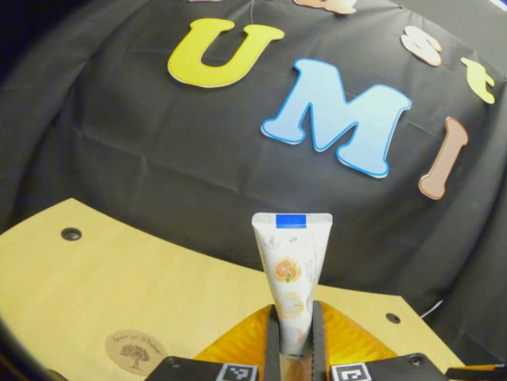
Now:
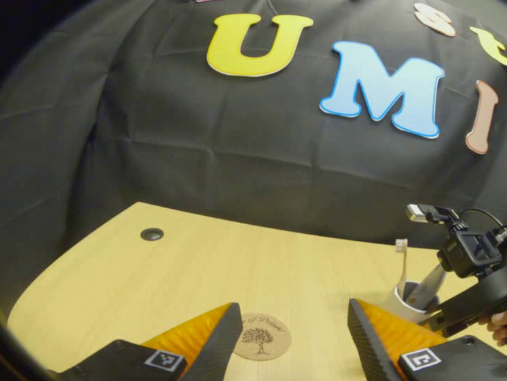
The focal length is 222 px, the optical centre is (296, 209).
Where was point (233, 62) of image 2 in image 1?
[189, 69]
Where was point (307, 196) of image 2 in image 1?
[230, 221]
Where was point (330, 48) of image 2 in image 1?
[291, 66]
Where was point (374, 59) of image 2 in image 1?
[335, 82]
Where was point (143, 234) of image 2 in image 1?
[64, 233]
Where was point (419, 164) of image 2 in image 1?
[359, 204]
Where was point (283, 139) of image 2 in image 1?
[215, 158]
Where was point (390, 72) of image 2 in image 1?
[348, 98]
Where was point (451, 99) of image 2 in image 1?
[411, 135]
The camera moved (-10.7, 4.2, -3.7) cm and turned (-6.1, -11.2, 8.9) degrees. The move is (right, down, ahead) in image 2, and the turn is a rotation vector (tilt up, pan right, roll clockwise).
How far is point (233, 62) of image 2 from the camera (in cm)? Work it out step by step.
Match in image 1: (189, 69)
Lens distortion: too large to triangulate
Depth ≈ 57.3 cm
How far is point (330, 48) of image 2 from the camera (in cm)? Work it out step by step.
Match in image 1: (291, 66)
Lens distortion: too large to triangulate
Depth ≈ 55.4 cm
